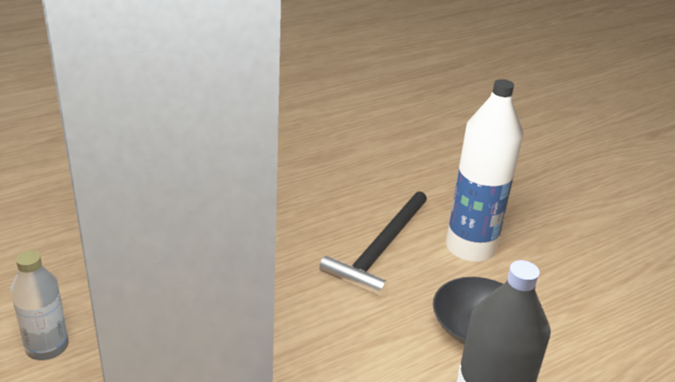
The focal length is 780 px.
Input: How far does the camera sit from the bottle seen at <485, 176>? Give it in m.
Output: 1.22 meters
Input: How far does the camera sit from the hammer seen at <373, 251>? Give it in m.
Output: 1.28 meters
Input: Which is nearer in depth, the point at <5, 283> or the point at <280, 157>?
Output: the point at <5, 283>
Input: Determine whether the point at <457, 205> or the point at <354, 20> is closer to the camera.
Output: the point at <457, 205>
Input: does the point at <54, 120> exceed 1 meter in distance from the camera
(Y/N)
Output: Y
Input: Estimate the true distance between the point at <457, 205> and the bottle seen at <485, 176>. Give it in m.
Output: 0.09 meters
